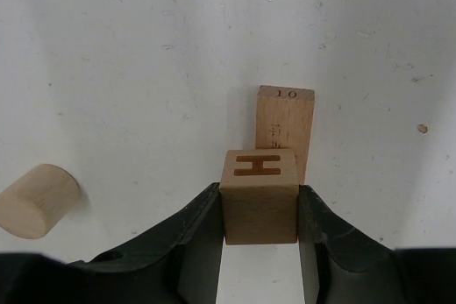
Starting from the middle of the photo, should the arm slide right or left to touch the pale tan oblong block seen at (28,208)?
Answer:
Left.
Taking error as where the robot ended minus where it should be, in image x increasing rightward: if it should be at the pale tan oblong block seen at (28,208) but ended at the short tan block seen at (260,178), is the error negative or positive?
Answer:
Positive.
